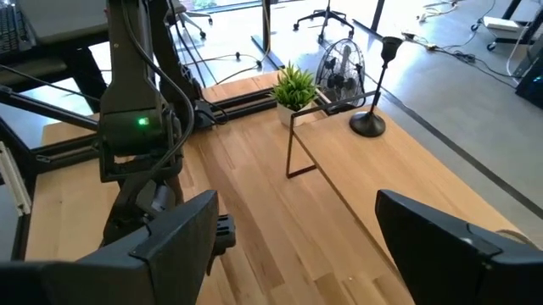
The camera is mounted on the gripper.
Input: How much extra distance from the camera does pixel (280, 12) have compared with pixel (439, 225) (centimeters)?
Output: 349.9cm
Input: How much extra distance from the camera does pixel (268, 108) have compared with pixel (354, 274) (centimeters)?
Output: 32.5cm
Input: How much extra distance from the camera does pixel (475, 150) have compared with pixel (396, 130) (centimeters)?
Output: 139.6cm
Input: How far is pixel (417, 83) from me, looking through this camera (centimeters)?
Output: 252.1cm
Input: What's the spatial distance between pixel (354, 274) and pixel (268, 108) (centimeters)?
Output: 49.9cm
